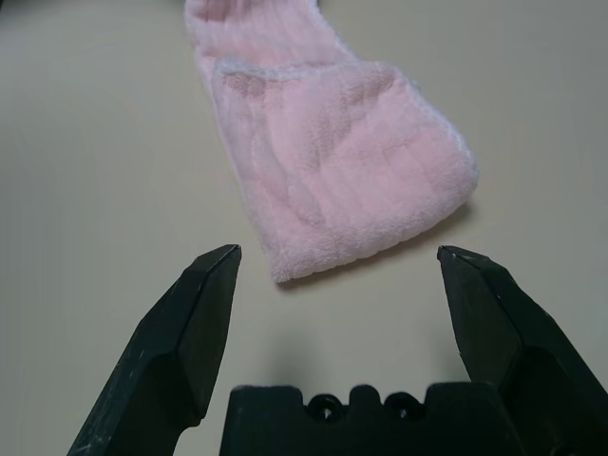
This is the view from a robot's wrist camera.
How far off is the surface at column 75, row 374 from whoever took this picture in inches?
6.3
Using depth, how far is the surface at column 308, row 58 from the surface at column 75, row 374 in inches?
10.3
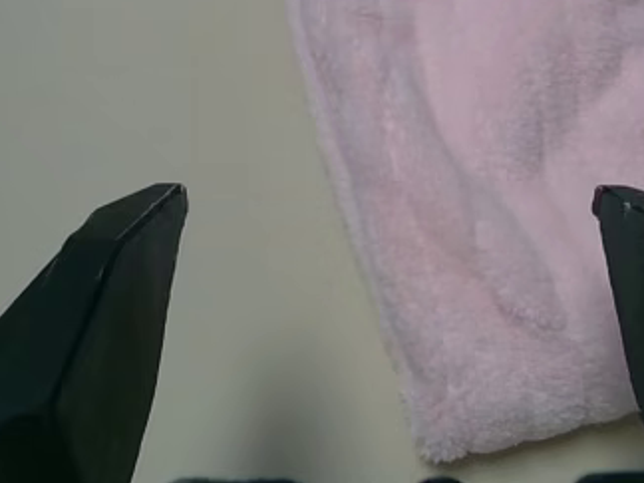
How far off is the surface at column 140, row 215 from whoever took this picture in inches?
4.3
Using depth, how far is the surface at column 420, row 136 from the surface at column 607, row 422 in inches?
3.0
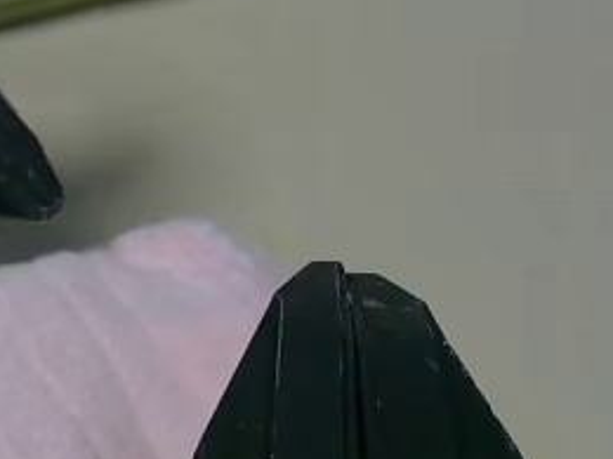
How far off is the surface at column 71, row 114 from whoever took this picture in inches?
13.5
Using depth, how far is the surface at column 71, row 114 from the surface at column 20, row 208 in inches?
4.4
